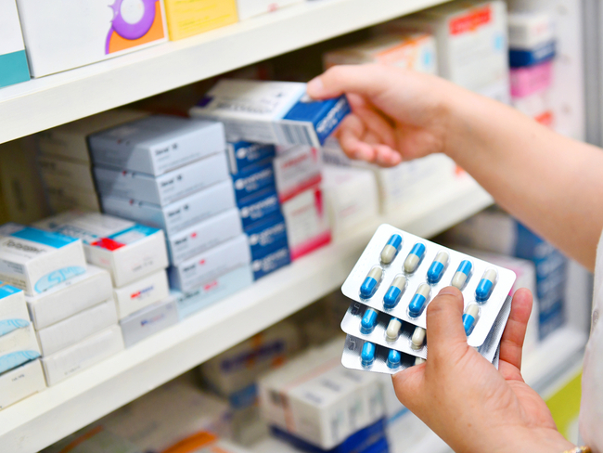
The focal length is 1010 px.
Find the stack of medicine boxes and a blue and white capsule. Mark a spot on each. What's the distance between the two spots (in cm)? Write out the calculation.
Stack of medicine boxes: pixel (178, 200), depth ≈ 73.2 cm
Blue and white capsule: pixel (419, 300), depth ≈ 63.4 cm
Gap in the image plane ≈ 17.5 cm
Depth gap = 73.2 - 63.4 = 9.8 cm
Straight-line distance = √(gap in the image plane² + depth gap²) = √(17.5² + 9.8²) = 20.1 cm
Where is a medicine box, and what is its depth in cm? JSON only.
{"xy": [270, 111], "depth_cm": 74.1}
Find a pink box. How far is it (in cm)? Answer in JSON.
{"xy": [531, 79], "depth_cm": 103.8}
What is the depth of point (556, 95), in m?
1.078
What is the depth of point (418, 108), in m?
0.822
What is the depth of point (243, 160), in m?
0.769
